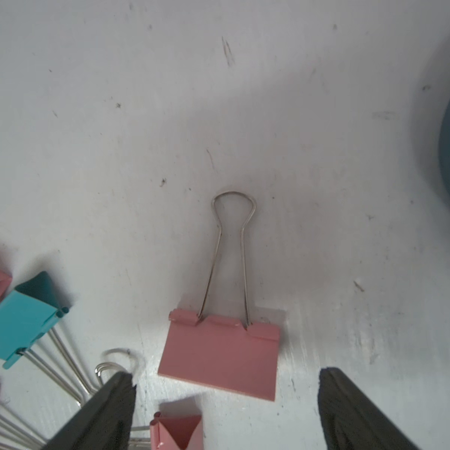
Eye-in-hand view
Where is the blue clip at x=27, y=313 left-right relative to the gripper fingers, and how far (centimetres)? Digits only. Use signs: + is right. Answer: -9.3
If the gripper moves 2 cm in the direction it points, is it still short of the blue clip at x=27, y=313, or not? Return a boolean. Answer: true
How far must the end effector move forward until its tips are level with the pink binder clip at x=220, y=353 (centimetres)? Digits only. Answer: 1.2
